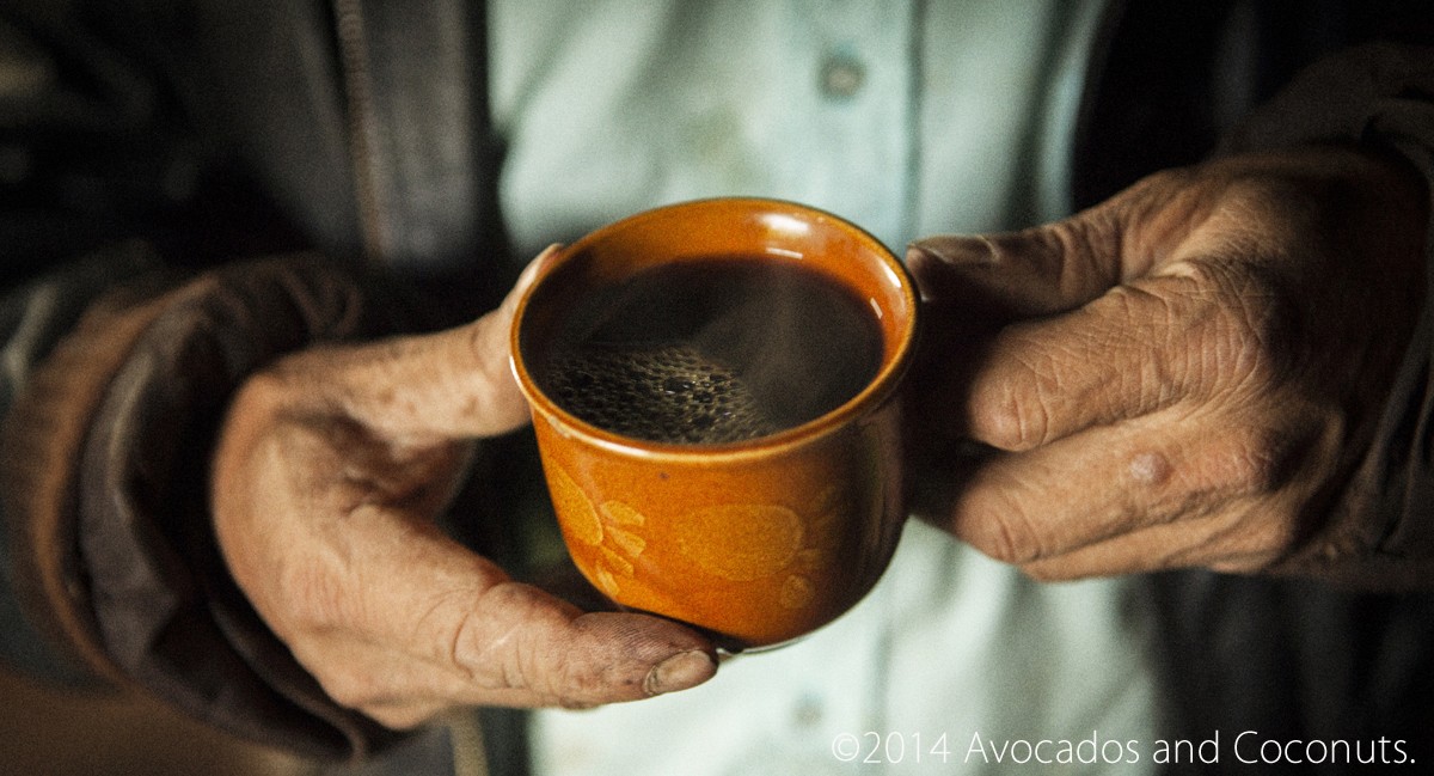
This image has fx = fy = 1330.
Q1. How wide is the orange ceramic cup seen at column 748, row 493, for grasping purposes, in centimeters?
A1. 8.7 cm

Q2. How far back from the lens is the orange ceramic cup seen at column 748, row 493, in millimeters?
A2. 240 mm

